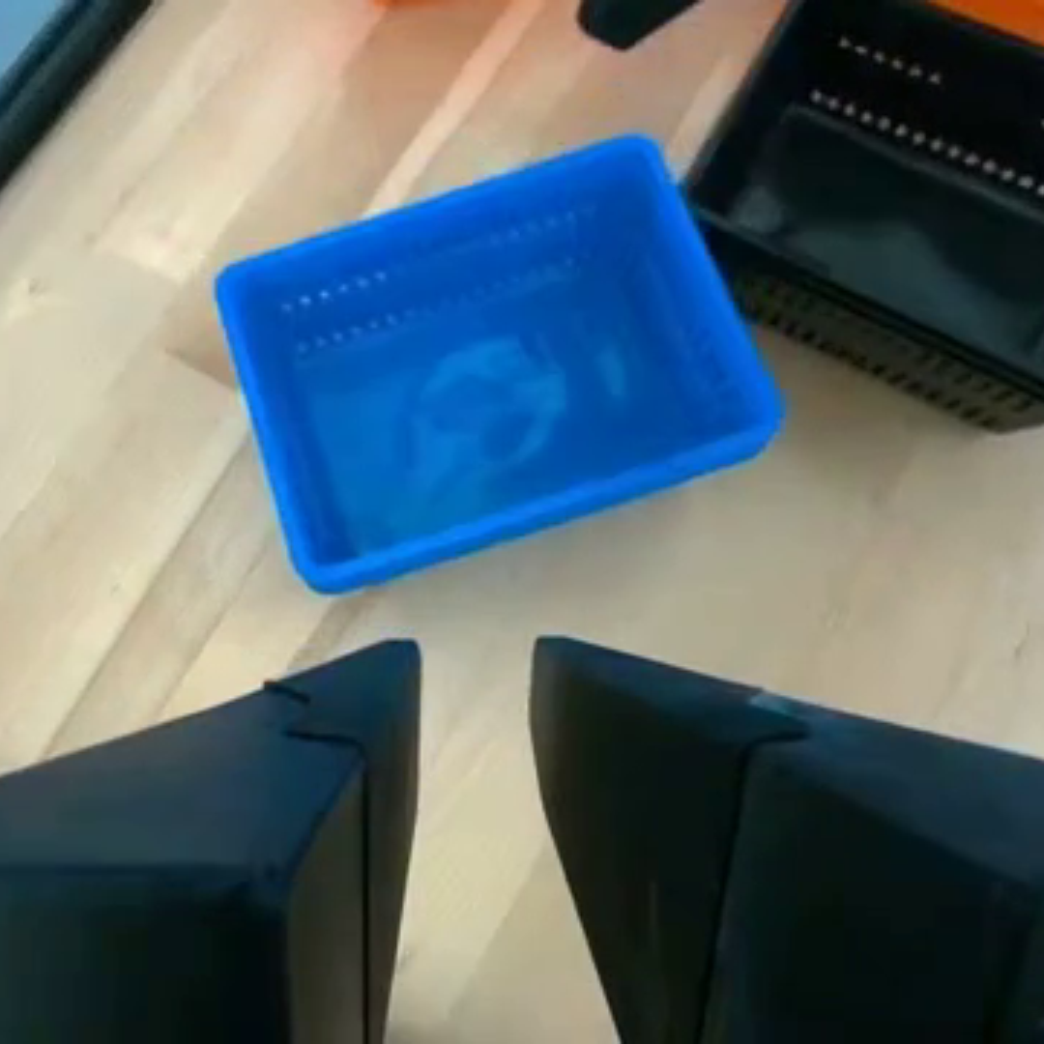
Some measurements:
The blue basket near 506,375: how wide? No need to be exact. Answer: 6 inches
What's the camera depth reading for the black basket near 970,201? No need to be exact. Answer: 15 inches
From this vantage point, how far off is the blue basket near 506,375? No need to be exact. Answer: 14 inches
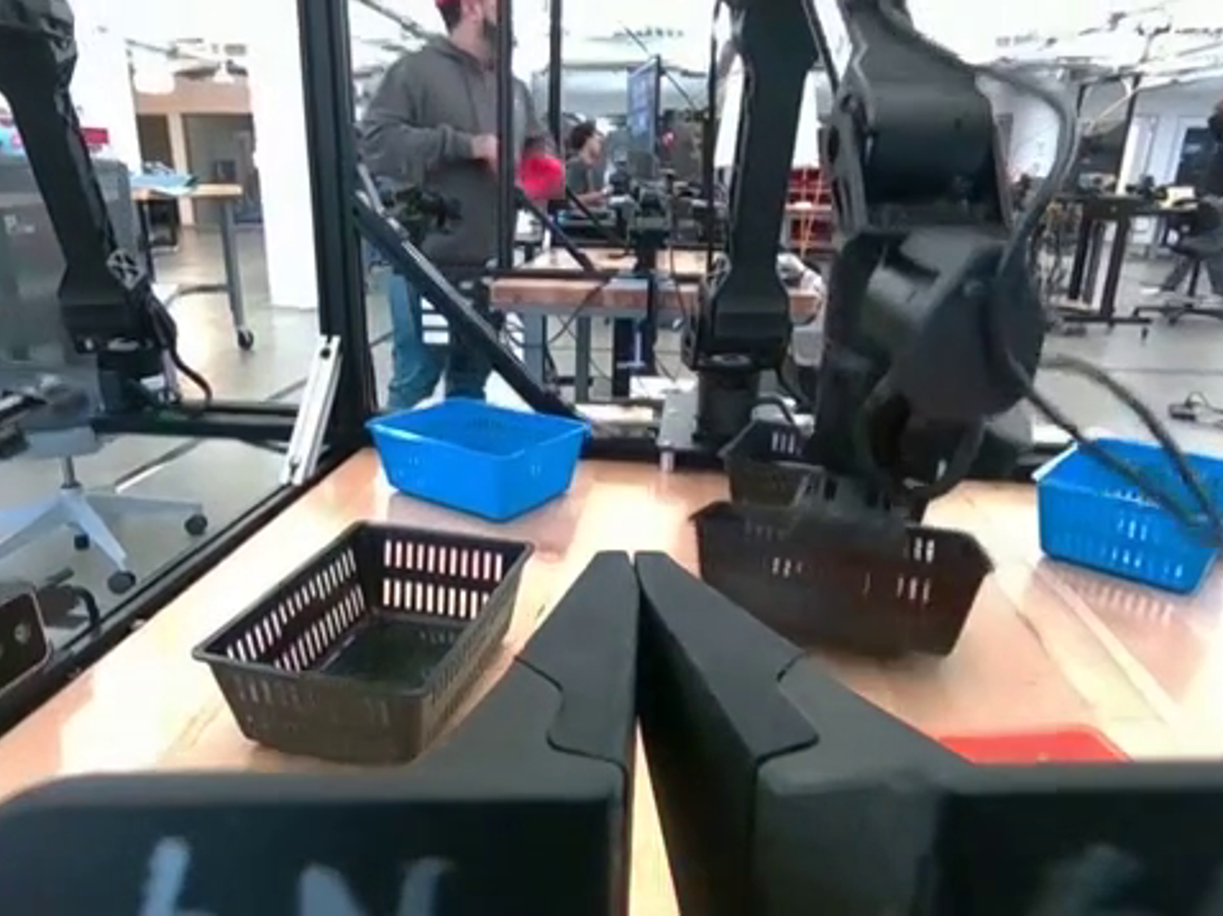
What's the camera depth reading for the blue basket near 477,456? No need to be exact. Answer: 25 inches
From this vantage point, how far off is the black basket near 408,594? No need to be exact. Answer: 20 inches
